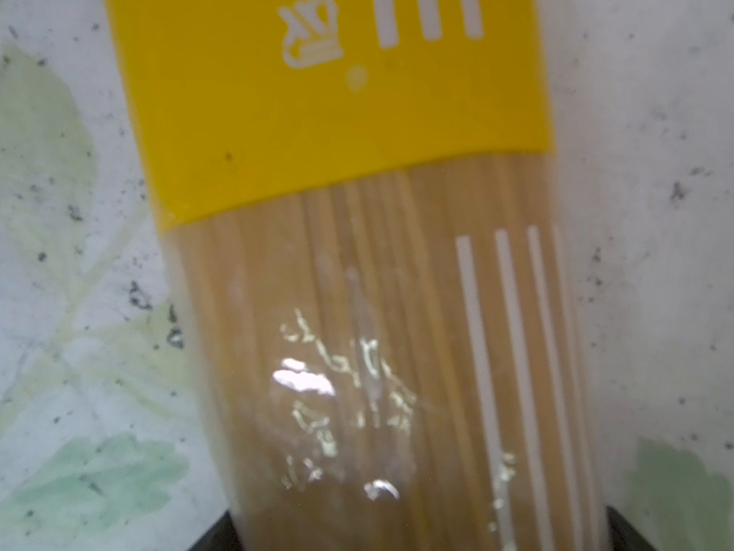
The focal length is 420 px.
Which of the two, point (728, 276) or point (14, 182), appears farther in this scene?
point (14, 182)

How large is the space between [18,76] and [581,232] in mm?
131

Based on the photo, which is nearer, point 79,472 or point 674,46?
point 674,46

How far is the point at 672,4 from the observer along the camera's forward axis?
0.086 m

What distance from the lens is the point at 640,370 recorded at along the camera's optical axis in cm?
8.7

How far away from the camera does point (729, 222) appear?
8.4 centimetres

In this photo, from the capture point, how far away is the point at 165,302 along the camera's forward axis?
0.102 m

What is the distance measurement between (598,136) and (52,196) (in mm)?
124

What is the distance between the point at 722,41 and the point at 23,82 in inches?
6.15

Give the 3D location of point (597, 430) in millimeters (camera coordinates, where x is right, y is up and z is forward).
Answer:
(53, -34, 89)

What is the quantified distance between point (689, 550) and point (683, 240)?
6.8cm

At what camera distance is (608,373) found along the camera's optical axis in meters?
0.088

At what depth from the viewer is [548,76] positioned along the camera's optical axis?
9.0 cm

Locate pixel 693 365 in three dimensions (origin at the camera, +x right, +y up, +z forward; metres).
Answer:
(0.075, -0.019, 0.085)

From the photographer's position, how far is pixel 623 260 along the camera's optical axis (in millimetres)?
88

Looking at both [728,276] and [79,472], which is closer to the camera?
[728,276]

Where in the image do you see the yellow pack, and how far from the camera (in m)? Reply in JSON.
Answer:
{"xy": [317, 94], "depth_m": 0.061}

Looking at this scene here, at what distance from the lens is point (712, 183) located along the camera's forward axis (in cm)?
8.5
